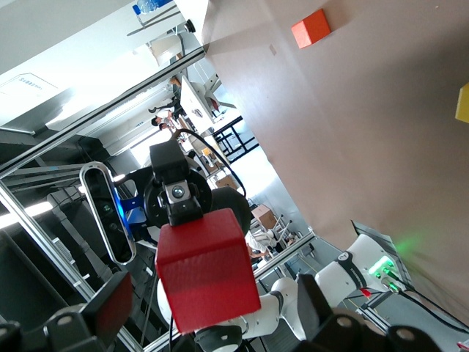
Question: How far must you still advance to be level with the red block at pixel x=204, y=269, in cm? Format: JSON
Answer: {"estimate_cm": 1.0}

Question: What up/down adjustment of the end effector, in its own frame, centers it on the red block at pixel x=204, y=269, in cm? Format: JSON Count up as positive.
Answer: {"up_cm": 0.2}

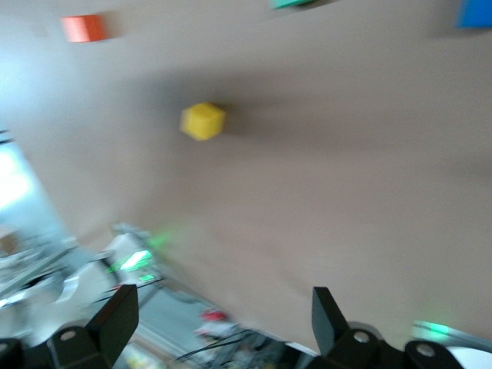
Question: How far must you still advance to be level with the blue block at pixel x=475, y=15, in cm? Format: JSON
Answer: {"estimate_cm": 14.9}

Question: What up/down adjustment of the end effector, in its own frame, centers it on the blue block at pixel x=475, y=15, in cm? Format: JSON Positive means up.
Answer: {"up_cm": 21.0}

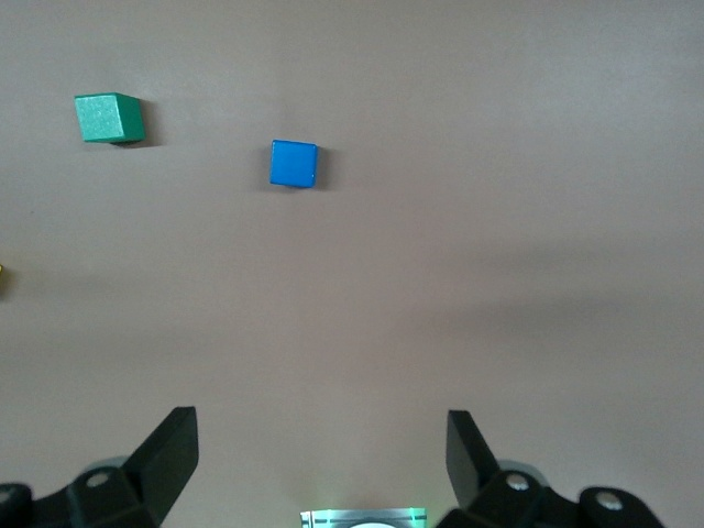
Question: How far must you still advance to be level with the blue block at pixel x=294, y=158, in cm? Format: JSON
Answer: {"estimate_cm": 33.8}

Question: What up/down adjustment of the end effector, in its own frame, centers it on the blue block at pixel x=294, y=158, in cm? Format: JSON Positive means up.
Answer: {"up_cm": 14.3}

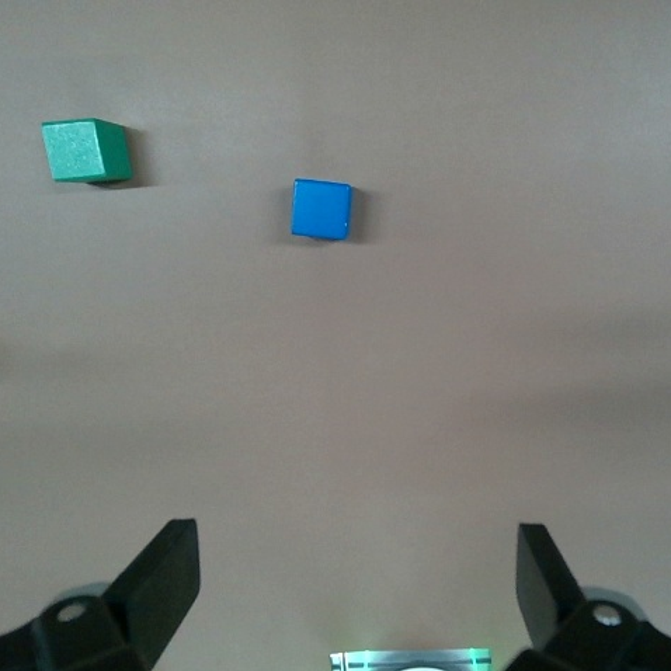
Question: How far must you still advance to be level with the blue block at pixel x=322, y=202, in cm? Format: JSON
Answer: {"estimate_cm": 33.9}

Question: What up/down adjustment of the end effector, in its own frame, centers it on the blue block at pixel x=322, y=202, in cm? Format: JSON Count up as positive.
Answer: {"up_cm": 14.3}

